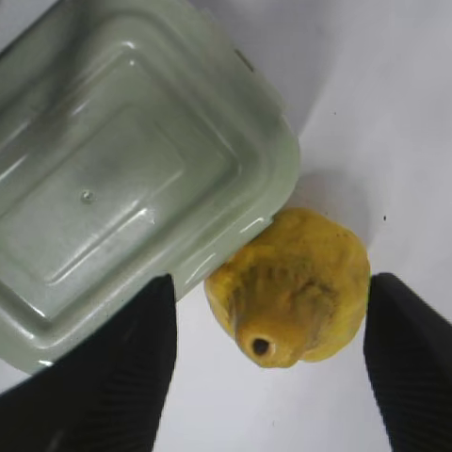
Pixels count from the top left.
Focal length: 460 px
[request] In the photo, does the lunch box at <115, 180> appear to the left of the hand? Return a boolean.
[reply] True
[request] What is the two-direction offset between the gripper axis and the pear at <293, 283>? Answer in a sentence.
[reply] The in-plane displacement from the gripper axis to the pear at <293, 283> amounts to 1.0 cm right and 3.1 cm down.
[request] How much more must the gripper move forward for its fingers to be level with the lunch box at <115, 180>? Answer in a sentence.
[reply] For the fingertips to be even with the lunch box at <115, 180>, the arm must advance 6.7 cm.
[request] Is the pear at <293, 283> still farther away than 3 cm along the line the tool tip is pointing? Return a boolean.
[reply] True
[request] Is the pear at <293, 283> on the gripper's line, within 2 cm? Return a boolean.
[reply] False
